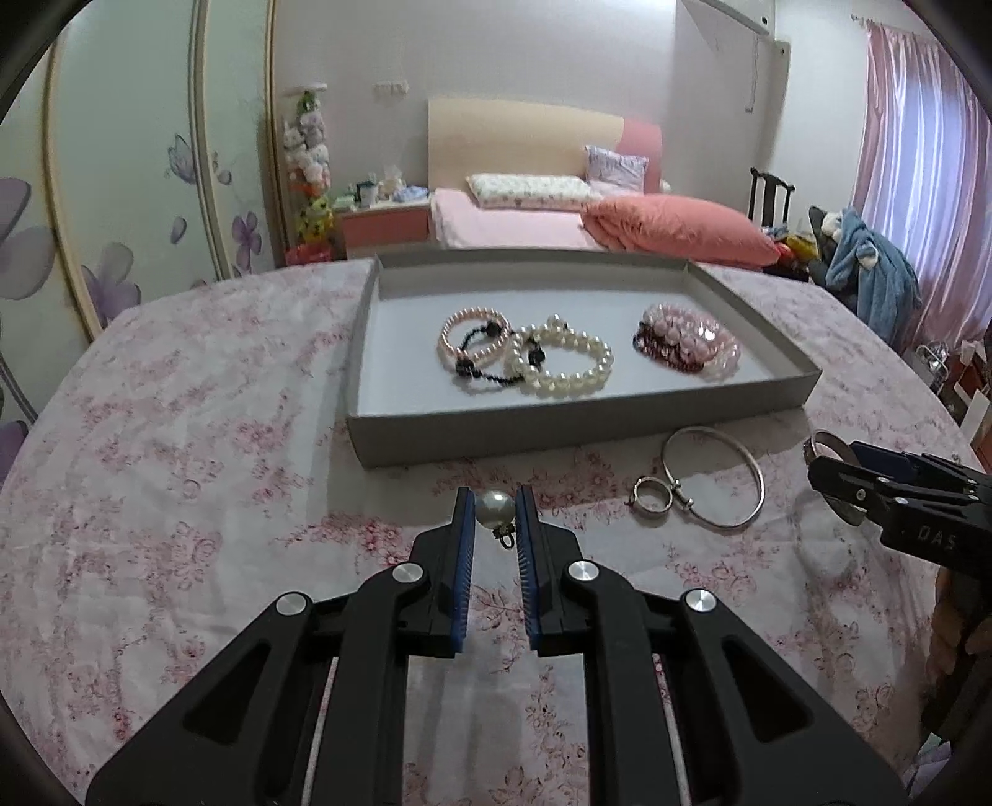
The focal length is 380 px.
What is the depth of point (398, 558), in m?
0.15
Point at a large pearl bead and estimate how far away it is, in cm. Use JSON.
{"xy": [494, 508], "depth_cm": 12.5}
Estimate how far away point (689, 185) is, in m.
2.20
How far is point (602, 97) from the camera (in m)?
1.73
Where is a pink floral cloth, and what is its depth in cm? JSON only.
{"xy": [191, 480], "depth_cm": 16.0}
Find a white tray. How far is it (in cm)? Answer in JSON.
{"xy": [449, 421], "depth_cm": 16.8}
